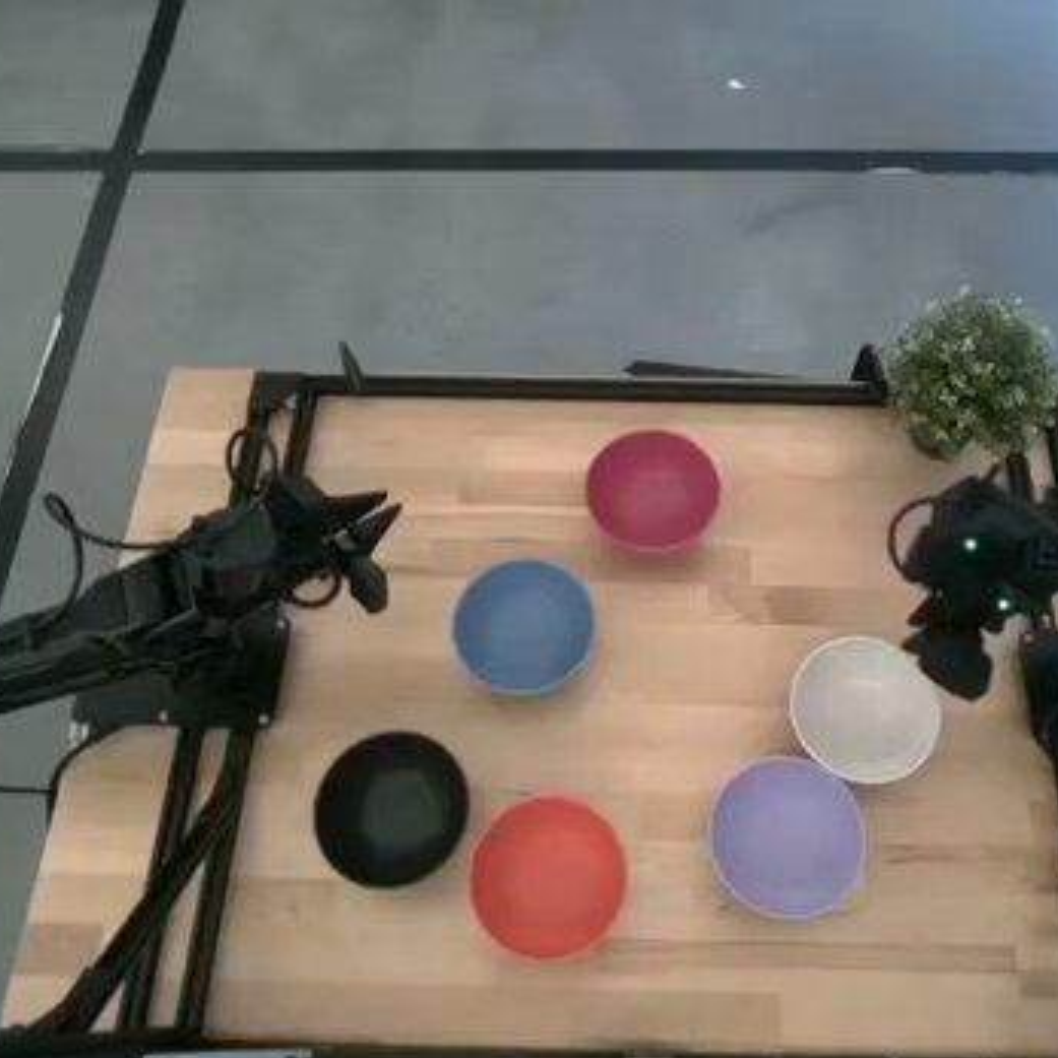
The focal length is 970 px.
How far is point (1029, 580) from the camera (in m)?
0.82
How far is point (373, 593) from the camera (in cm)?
90.1
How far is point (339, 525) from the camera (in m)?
0.98
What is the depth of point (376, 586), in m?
0.90
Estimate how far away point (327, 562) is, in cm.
93.1
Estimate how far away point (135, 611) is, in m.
0.83
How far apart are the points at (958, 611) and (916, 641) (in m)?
0.06
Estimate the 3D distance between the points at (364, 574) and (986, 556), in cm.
55.0
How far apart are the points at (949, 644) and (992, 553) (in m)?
0.10
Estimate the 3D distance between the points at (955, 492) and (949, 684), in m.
0.17
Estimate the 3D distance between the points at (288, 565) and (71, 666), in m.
0.22
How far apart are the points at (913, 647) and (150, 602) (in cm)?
69.8
